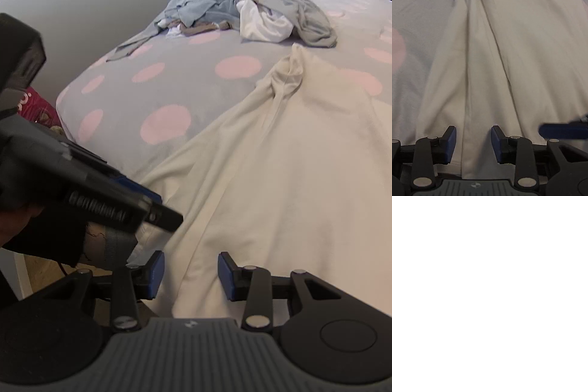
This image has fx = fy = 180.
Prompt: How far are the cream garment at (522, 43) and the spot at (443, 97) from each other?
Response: around 110 mm

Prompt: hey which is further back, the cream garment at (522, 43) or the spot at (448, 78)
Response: the cream garment at (522, 43)

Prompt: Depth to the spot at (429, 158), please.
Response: around 77 mm

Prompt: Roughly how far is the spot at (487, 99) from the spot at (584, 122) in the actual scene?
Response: around 95 mm

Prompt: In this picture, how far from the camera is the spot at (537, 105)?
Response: around 176 mm

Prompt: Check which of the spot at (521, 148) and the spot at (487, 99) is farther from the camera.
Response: the spot at (487, 99)

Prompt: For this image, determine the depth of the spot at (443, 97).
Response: around 151 mm

